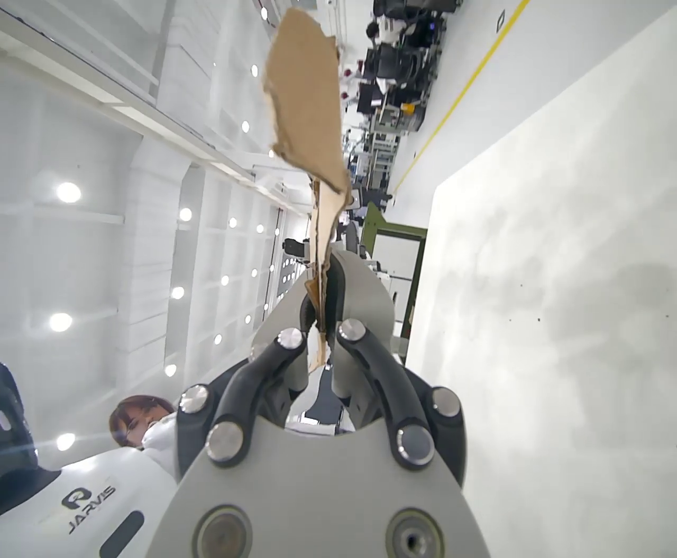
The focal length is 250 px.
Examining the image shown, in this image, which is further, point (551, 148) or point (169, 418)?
point (169, 418)

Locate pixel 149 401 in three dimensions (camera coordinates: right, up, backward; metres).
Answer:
(-0.634, -0.471, -0.816)

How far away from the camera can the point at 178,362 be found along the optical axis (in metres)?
4.534

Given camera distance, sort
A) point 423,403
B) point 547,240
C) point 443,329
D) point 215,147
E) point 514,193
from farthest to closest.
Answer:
point 215,147, point 443,329, point 514,193, point 547,240, point 423,403

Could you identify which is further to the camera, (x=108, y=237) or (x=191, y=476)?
(x=108, y=237)

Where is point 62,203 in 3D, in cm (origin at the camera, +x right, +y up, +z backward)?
(-332.1, 74.1, -281.8)

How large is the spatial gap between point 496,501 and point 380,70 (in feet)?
11.569

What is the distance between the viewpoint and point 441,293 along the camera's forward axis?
1.751ft

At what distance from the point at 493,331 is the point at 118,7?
15.040 feet

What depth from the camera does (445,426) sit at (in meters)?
0.063

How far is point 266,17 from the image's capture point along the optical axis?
15.075 feet

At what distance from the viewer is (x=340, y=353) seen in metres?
0.084

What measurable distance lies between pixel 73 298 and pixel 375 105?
4.651m

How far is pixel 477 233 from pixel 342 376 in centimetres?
41.7

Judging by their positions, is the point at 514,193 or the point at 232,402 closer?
the point at 232,402

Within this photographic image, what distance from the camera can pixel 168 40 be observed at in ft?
10.179

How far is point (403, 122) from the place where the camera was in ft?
10.271

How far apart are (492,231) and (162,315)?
5035 mm

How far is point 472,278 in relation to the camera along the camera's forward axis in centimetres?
41.2

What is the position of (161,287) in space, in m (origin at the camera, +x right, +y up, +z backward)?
(-2.886, -0.377, -4.084)

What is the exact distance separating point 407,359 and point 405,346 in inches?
18.58

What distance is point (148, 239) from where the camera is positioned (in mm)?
3787

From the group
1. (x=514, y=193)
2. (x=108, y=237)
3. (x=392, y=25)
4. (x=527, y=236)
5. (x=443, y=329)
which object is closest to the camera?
(x=527, y=236)
